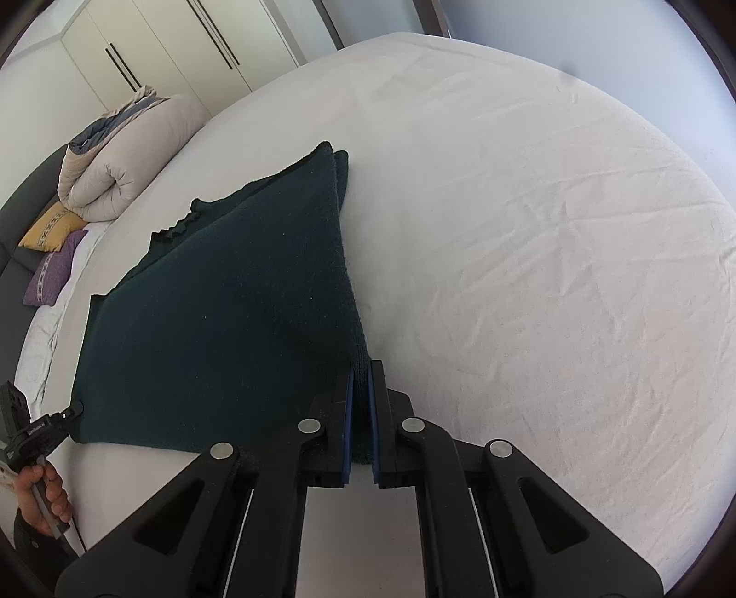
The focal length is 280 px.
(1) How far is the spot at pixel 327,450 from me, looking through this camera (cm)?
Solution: It's about 7cm away.
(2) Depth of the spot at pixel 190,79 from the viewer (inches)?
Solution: About 61in from the camera.
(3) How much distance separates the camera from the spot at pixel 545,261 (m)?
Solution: It's 0.15m away.
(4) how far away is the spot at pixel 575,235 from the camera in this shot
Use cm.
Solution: It's roughly 15cm from the lens.
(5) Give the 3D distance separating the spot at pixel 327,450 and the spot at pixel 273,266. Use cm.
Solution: Best guess: 15cm.
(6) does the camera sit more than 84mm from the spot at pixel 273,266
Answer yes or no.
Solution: Yes.
